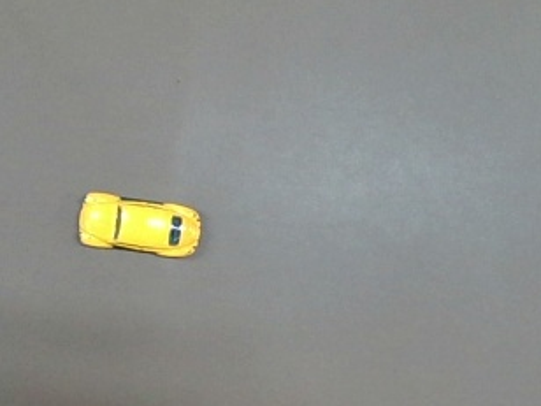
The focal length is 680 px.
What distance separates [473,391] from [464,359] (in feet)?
0.101

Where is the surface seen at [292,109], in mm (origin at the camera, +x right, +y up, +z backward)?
(19, 82, -622)

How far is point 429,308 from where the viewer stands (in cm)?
62.1

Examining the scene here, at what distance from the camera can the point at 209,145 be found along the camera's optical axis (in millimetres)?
616

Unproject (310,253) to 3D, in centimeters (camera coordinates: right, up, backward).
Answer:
(3.5, -4.7, -61.7)

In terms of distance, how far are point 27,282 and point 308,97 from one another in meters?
0.302

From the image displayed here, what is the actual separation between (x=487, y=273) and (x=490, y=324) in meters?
0.047

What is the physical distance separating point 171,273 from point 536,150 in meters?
0.350

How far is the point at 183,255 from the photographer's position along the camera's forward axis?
0.606 m

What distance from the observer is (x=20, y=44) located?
2.002 feet

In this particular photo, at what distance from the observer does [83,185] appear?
1.995ft

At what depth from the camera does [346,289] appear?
617 millimetres

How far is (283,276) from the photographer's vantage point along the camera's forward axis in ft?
2.017

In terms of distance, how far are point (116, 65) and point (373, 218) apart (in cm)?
26.7

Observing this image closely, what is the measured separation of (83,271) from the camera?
60.5 centimetres

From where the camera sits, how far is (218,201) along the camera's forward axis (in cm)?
61.5

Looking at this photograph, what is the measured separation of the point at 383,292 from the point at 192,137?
22.2cm

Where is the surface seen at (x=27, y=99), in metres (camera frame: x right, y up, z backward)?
(-0.217, 0.092, -0.608)
